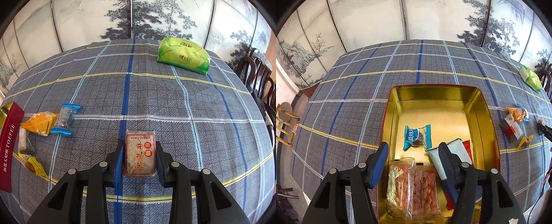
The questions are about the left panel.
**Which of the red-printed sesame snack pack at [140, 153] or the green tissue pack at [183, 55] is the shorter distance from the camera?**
Looks like the red-printed sesame snack pack.

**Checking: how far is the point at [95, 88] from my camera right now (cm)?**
The point at [95, 88] sits about 18.6 cm away.

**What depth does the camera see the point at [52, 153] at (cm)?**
11.4 cm, roughly.

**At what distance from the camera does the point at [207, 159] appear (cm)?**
It's about 11.4 cm away.

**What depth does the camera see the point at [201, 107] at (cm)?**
The depth is 16.3 cm.

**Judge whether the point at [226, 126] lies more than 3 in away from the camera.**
Yes

